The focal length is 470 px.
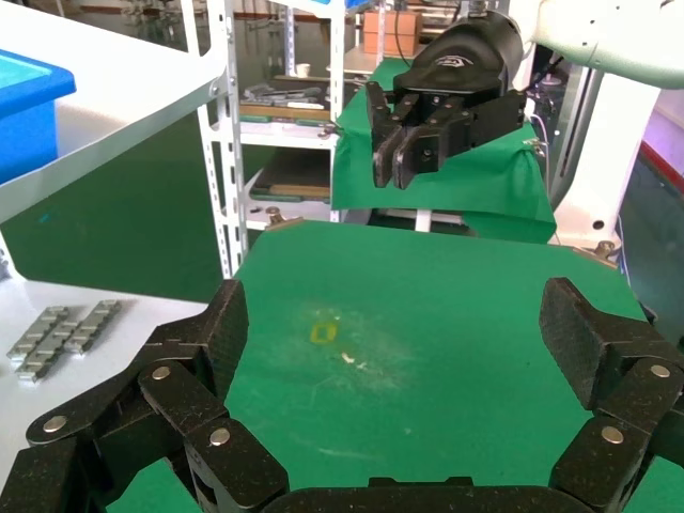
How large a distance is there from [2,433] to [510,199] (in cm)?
119.7

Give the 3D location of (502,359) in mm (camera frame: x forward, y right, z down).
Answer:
(553, 195, 125)

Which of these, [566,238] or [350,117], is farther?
[566,238]

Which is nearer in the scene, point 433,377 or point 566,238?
point 433,377

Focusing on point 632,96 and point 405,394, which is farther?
point 632,96

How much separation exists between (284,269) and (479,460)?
14.55 inches

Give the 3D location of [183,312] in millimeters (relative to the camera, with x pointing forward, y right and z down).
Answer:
(770, -259, 92)

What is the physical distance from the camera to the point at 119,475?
4.03 inches

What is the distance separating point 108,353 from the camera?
68.0 centimetres

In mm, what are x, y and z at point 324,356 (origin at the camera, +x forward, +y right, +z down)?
(549, -20, 118)

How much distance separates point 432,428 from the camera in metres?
0.47

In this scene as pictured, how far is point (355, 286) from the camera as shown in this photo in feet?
2.15

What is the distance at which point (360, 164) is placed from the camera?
1.30 m

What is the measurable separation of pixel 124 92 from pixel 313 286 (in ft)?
1.08

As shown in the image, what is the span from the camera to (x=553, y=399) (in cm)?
50.5

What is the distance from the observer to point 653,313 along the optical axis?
6.151ft

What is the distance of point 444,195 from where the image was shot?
1.31m

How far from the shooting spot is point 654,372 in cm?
10.1

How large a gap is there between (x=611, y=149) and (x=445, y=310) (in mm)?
1424

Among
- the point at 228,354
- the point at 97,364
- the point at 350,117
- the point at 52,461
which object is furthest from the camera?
the point at 350,117

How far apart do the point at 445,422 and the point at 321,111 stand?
1.28m

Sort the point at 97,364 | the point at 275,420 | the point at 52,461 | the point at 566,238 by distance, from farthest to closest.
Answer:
1. the point at 566,238
2. the point at 97,364
3. the point at 275,420
4. the point at 52,461

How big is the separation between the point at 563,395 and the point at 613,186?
1.49m
